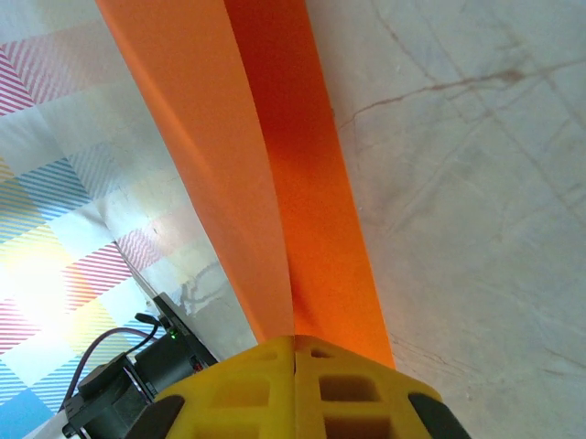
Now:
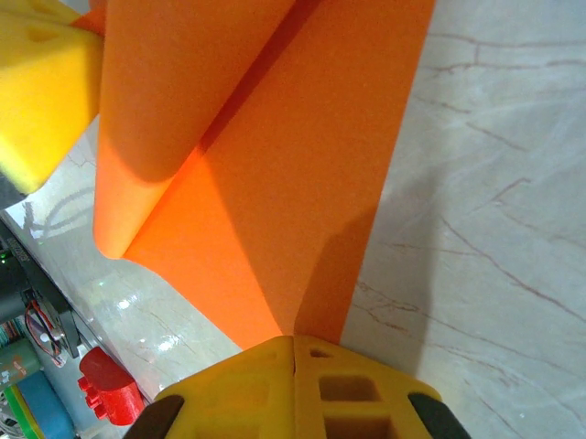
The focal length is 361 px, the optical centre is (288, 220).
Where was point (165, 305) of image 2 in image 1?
hidden
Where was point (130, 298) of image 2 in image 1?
hidden
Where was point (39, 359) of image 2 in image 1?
hidden
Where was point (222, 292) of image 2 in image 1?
hidden
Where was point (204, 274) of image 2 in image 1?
hidden
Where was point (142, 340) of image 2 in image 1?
hidden
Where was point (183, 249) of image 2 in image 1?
hidden
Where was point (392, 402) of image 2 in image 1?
on the gripper
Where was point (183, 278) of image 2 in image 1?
hidden
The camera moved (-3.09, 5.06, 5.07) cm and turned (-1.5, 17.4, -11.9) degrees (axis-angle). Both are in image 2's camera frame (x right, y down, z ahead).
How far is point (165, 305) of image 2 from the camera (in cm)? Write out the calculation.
In image 1: hidden, so can't triangulate
Estimated depth ≈ 14.6 cm
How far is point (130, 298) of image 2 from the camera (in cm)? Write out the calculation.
In image 1: hidden, so can't triangulate
Estimated depth ≈ 17.5 cm
